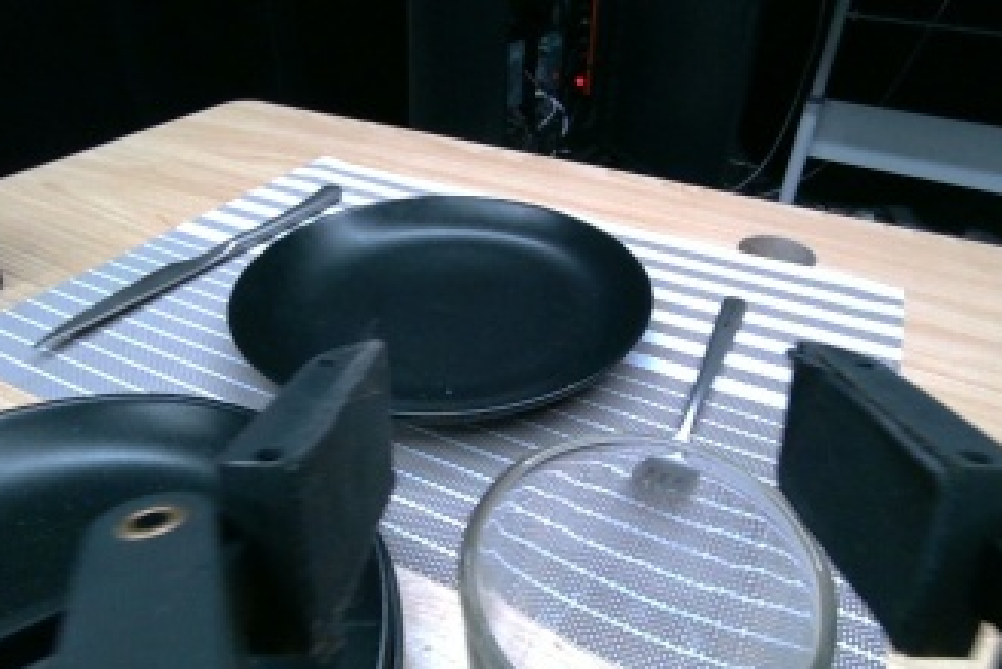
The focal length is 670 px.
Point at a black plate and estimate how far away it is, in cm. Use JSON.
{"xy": [499, 294], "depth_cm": 36.7}
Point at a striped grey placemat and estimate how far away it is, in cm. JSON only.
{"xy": [163, 349], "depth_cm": 33.5}
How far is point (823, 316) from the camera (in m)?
0.376
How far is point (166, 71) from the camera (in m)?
1.300
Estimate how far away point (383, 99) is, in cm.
146.8
